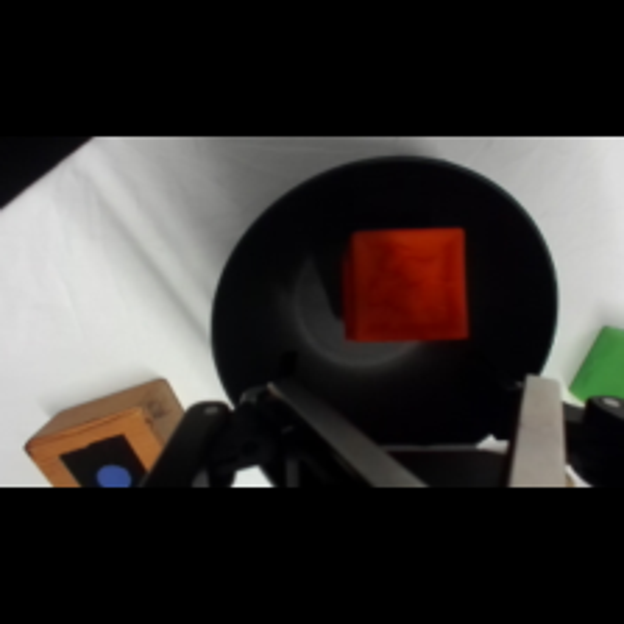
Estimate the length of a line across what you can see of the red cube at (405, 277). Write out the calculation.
Real size ≈ 5.1 cm
Endpoints: (405, 229), (405, 341)
Apparent size = 341 - 229 = 112 px
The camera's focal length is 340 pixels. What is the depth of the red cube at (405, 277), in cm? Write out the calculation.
Distance from the camera = focal length × real size / apparent size = 340 × 5.1 / 112 = 15.5 cm
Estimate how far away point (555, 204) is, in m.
0.206
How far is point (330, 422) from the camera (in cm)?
8.9
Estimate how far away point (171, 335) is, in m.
0.233
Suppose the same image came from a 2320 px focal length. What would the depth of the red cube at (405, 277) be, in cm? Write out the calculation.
Distance from the camera = focal length × real size / apparent size = 2320 × 5.1 / 112 = 105.6 cm
